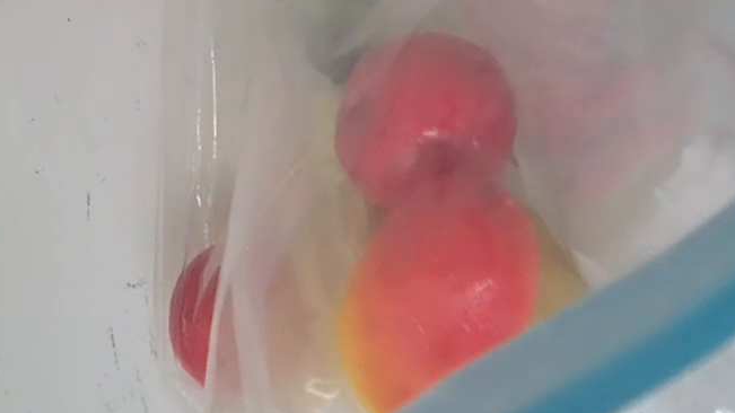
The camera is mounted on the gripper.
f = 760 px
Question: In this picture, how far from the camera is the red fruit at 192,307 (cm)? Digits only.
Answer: 33.9

